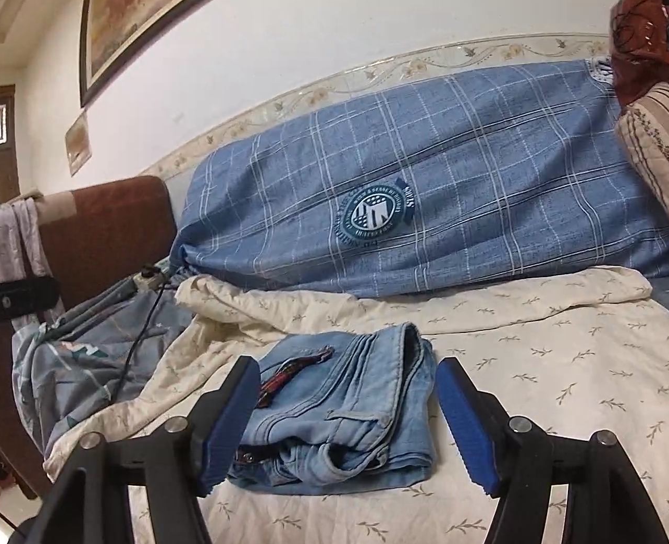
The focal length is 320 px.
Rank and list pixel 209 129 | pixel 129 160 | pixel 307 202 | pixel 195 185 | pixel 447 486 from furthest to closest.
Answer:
1. pixel 129 160
2. pixel 209 129
3. pixel 195 185
4. pixel 307 202
5. pixel 447 486

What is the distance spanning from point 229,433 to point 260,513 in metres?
0.216

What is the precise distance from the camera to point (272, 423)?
0.792 ft

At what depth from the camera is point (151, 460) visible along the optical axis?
2.26 inches

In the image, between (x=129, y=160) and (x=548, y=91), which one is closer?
(x=548, y=91)

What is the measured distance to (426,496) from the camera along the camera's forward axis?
19.4cm

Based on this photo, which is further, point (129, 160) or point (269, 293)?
point (129, 160)

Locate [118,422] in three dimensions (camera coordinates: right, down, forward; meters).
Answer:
(-0.314, 0.217, 0.343)

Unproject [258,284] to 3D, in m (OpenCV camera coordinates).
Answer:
(-0.158, 0.025, 0.646)

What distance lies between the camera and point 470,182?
521 mm

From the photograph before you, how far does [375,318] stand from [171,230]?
1.007m

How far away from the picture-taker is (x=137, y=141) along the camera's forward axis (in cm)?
113.9

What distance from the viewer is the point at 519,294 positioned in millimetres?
417

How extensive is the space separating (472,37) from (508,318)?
80.1 centimetres

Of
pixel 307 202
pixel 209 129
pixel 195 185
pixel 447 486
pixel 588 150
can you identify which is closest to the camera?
pixel 447 486

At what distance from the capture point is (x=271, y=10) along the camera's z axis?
31.52 inches

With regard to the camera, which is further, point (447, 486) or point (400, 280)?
point (400, 280)

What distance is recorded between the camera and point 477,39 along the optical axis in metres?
0.661

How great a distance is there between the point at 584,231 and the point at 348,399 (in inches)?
17.55

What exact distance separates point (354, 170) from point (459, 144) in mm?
214

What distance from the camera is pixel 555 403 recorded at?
0.223 meters

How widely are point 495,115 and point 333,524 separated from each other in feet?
2.151

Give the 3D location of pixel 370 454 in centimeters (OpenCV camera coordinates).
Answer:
(2.6, 13.6, 21.0)
